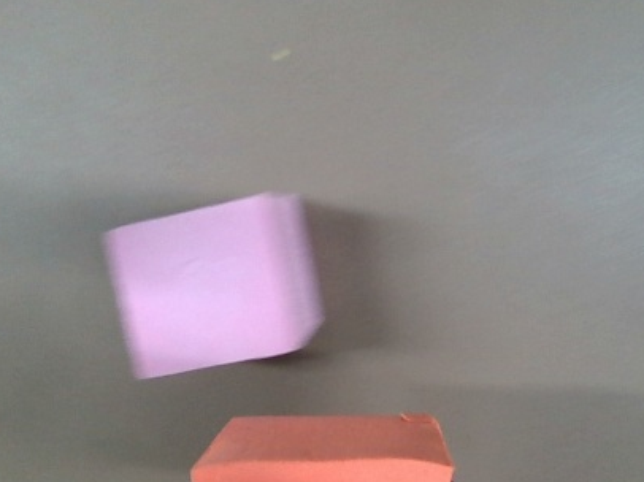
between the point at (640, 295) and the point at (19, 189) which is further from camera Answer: In this photo, of the point at (640, 295) and the point at (19, 189), the more distant one is the point at (19, 189).
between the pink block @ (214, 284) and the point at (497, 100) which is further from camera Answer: In this photo, of the pink block @ (214, 284) and the point at (497, 100), the more distant one is the point at (497, 100).
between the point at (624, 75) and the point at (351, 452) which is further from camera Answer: In this photo, of the point at (624, 75) and the point at (351, 452), the more distant one is the point at (624, 75).
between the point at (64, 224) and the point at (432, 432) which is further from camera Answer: In this photo, of the point at (64, 224) and the point at (432, 432), the more distant one is the point at (64, 224).
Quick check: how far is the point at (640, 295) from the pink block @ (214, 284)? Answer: Going straight from the point at (640, 295) to the pink block @ (214, 284) covers 18.4 centimetres.
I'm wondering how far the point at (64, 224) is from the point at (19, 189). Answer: The actual distance between the point at (19, 189) and the point at (64, 224) is close to 2.7 centimetres.
